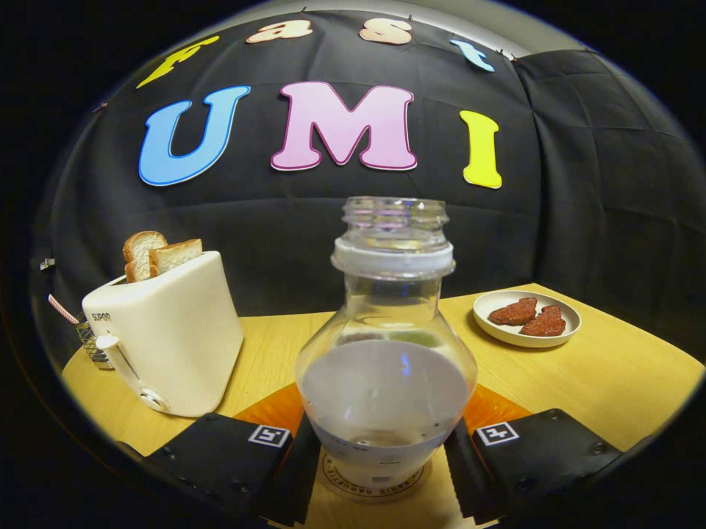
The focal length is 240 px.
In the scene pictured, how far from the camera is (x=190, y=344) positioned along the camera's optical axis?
0.572ft

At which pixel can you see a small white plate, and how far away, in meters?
(571, 323), 0.266 meters

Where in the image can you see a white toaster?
(166, 345)

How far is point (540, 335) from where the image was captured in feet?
0.851

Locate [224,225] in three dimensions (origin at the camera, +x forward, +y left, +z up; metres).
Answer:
(0.472, 0.285, 0.100)

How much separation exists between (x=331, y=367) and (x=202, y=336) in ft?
0.670

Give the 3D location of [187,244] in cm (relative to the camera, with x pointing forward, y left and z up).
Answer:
(24.7, 20.6, 3.1)

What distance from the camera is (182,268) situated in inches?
8.01

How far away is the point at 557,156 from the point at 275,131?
3.314 ft

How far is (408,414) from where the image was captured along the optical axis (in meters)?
0.061

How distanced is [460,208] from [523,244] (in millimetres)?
349

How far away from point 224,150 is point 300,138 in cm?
17.9

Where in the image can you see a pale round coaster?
[339, 481]

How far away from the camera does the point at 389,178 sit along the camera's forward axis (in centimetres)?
54.8

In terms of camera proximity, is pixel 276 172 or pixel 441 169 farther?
pixel 441 169

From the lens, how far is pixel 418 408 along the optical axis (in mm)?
61

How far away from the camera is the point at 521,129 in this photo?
62.0 centimetres

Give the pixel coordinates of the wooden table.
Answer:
(615,382)

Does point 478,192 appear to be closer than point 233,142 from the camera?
No

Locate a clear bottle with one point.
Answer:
[385, 353]

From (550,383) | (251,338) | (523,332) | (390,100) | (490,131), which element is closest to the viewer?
(550,383)

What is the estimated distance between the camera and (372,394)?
0.064 m
